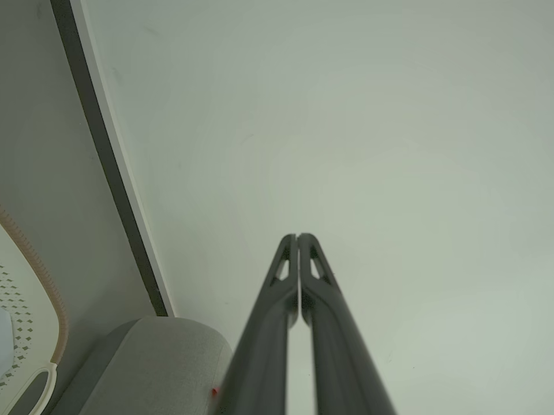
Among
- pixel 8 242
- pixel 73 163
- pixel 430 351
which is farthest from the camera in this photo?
pixel 430 351

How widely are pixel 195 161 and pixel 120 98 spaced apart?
8.05 inches

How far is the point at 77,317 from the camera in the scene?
0.643m

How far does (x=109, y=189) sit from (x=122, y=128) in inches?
6.86

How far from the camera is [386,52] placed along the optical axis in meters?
0.553

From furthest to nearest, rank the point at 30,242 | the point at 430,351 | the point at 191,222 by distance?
the point at 430,351, the point at 191,222, the point at 30,242

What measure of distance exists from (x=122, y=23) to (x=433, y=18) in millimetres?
602

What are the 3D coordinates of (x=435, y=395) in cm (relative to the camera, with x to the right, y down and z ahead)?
(68.8, 81.7, 112.3)

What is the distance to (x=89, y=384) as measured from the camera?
553mm

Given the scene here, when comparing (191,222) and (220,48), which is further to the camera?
(191,222)

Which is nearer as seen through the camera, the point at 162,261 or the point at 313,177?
the point at 313,177

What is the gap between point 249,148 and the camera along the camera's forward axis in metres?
0.671

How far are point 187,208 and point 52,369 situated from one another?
0.444m

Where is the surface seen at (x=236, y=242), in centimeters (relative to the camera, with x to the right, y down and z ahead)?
(-11.3, 10.0, 80.6)

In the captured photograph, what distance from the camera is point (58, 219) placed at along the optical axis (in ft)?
1.952

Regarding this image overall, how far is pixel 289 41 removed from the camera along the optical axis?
56.0 centimetres

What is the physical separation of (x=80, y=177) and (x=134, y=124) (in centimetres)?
17.3

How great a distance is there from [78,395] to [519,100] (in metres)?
1.091

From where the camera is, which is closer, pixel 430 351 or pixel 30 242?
pixel 30 242

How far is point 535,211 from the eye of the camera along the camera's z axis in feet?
2.237

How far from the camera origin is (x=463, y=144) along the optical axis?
0.622 m

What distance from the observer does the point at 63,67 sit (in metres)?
0.597

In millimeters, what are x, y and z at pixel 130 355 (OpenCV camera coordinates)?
(-318, 322, 601)
